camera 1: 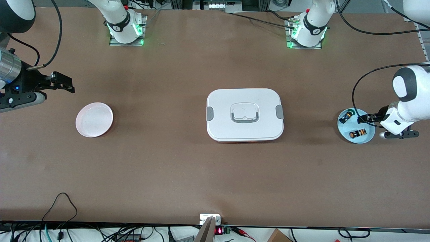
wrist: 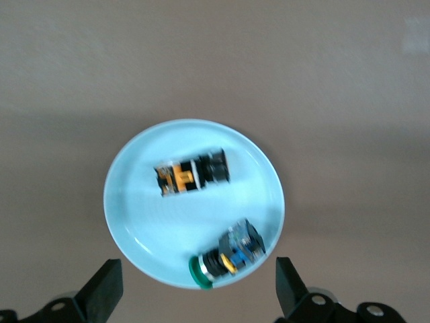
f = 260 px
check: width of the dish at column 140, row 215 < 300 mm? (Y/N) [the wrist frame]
Y.
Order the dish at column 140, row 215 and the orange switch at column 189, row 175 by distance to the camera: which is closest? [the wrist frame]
The orange switch.
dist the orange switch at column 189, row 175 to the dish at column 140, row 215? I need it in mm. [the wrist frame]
Roughly 92 mm.
